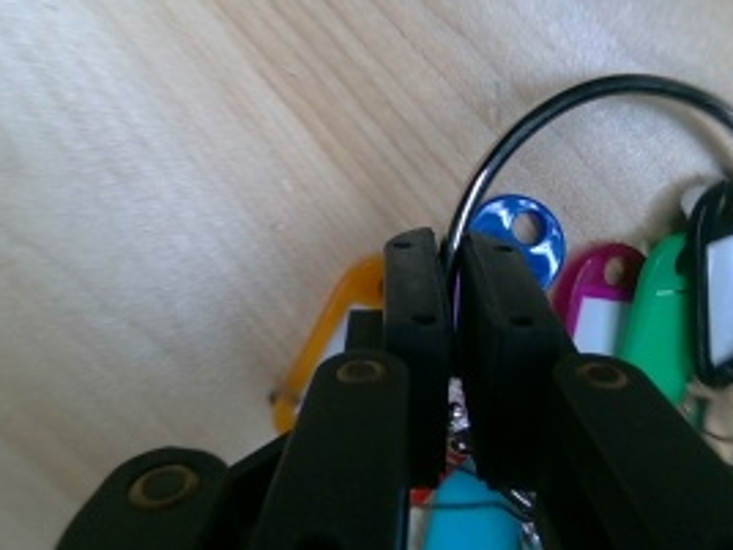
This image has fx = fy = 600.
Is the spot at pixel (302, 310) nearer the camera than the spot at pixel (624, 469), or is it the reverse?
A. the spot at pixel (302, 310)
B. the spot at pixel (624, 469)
B
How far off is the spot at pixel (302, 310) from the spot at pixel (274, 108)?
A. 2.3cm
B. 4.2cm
B
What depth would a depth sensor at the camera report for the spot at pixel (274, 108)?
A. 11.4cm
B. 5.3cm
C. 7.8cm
A
